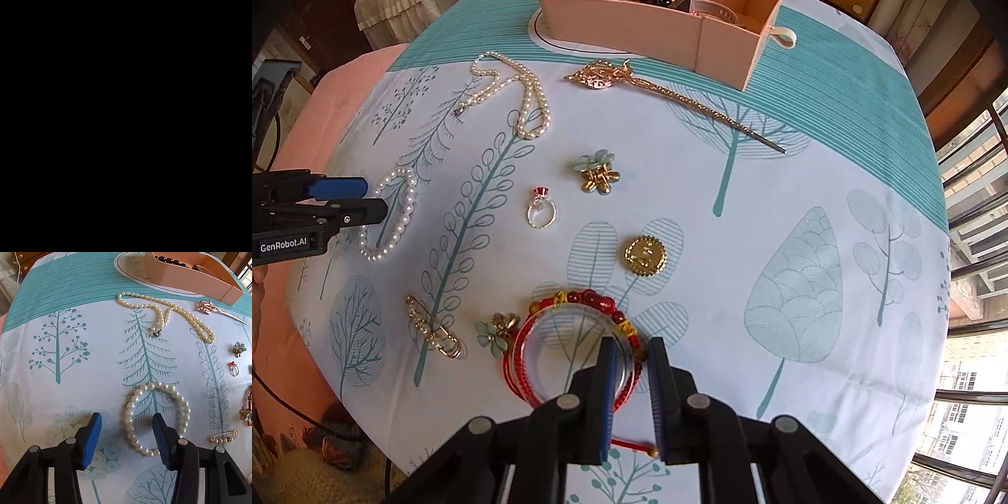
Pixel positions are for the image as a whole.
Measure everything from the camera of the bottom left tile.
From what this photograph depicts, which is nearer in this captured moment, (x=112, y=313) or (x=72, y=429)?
(x=72, y=429)

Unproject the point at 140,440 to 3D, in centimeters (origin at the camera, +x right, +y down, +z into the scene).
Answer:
(1.5, 6.3, 12.1)

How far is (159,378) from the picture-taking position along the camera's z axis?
0.135 meters

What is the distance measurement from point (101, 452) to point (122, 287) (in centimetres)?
22.0

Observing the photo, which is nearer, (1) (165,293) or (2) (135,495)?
(2) (135,495)

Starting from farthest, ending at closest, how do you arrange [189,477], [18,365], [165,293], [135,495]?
[165,293] → [18,365] → [135,495] → [189,477]

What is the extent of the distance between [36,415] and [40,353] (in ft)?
0.252

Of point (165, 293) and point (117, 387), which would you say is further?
point (165, 293)

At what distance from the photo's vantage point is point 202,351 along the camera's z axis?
0.471ft

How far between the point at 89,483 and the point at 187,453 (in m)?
0.119

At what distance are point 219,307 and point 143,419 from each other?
0.761ft

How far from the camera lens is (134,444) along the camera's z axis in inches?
4.70

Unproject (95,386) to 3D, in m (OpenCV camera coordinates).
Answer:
(-0.032, 0.009, 0.132)

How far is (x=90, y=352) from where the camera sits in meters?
0.139

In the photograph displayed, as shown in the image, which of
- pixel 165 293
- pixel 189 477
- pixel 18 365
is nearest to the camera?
pixel 189 477

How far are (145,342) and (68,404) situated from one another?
0.355ft

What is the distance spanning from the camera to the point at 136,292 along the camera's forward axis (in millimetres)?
160

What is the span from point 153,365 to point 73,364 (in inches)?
3.43

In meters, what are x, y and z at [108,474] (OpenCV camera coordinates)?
(-0.018, 0.103, 0.113)

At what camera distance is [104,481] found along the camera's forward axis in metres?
0.110

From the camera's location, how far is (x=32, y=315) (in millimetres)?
151

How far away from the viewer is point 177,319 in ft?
0.499

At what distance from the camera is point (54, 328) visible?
146mm
